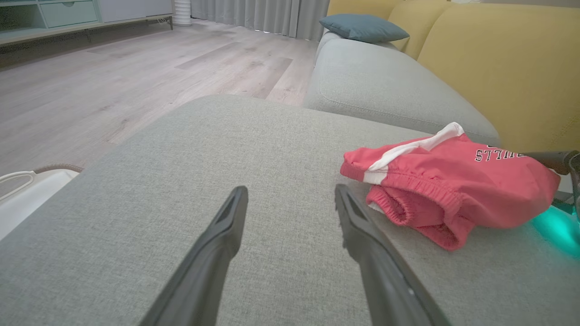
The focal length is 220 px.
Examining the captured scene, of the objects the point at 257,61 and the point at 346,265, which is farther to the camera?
the point at 257,61

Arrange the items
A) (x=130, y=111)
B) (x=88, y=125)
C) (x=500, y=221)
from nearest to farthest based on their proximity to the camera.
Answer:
(x=500, y=221) < (x=88, y=125) < (x=130, y=111)

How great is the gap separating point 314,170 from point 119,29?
9.929 feet

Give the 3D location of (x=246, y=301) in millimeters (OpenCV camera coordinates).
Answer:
(-31, 93, 157)

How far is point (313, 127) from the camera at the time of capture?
0.36 metres

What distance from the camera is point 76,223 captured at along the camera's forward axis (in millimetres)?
190

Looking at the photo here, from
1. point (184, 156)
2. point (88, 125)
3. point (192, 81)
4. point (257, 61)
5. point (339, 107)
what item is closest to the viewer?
point (184, 156)

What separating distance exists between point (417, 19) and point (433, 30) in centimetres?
34.4

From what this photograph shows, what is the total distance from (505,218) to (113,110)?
4.407 feet

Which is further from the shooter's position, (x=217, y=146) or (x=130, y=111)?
(x=130, y=111)

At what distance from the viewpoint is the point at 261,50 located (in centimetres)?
234.2

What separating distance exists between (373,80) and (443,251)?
61.3 centimetres

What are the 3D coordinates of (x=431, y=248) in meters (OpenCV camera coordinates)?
(0.134, 0.071, 0.205)

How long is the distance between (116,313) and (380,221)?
227mm

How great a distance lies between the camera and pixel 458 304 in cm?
17.2

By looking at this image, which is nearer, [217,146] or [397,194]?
[397,194]

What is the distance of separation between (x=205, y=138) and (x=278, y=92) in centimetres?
127.1

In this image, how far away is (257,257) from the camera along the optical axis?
181mm

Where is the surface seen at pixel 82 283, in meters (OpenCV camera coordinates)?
(-0.152, 0.081, 0.154)

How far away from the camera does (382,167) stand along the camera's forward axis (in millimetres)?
214

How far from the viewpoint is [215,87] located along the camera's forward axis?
1.38 meters

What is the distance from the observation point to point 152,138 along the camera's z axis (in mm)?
303

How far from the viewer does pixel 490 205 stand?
18.9 centimetres
